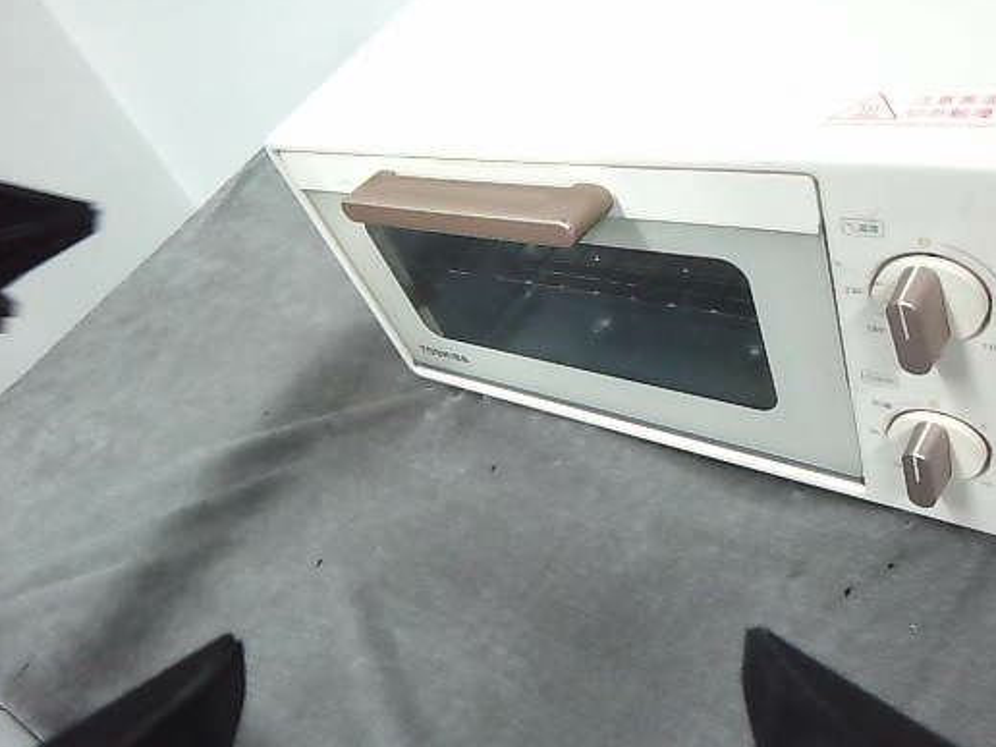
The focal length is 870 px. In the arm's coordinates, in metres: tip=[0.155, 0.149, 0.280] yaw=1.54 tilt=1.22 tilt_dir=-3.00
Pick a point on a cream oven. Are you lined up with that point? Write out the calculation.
Cream oven: pixel (771, 232)
Where the gripper would land if lowered vertically: below the picture
Error right in the picture ~ 0.067 m
Error up in the picture ~ 0.201 m
Picture right, in the arm's axes = (cos(yaw), sin(yaw)) = (cos(1.54), sin(1.54)) = (0.031, 1.000)
Picture up, in the arm's axes = (-sin(yaw), cos(yaw)) = (-1.000, 0.031)
Move = error right * picture right + error up * picture up = 0.067 * (0.031, 1.000) + 0.201 * (-1.000, 0.031) = (-0.199, 0.073) m
Goal = tip + move = (0.155, 0.149) + (-0.199, 0.073) = (-0.044, 0.222) m
Length of the move = sqrt((-0.199)**2 + 0.073**2) = 0.212 m
Lined up (within 0.02 m)? 0.212 >= 0.02, so no
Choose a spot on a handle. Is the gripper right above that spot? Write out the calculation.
Handle: pixel (551, 217)
Where the gripper would land if lowered vertically: below the picture
Error right in the picture ~ -0.004 m
Error up in the picture ~ 0.226 m
Picture right, in the arm's axes = (cos(yaw), sin(yaw)) = (cos(1.54), sin(1.54)) = (0.031, 1.000)
Picture up, in the arm's axes = (-sin(yaw), cos(yaw)) = (-1.000, 0.031)
Move = error right * picture right + error up * picture up = -0.004 * (0.031, 1.000) + 0.226 * (-1.000, 0.031) = (-0.226, 0.003) m
Goal = tip + move = (0.155, 0.149) + (-0.226, 0.003) = (-0.071, 0.152) m
Length of the move = sqrt((-0.226)**2 + 0.003**2) = 0.226 m
Lined up (within 0.02 m)? 0.226 >= 0.02, so no
